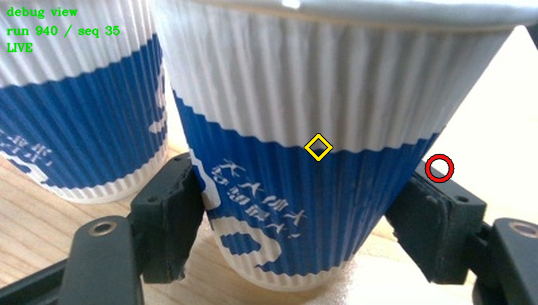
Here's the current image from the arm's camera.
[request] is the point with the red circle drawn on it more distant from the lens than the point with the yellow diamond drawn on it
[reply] Yep.
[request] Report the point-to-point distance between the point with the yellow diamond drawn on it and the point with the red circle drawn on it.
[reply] 0.141 m.
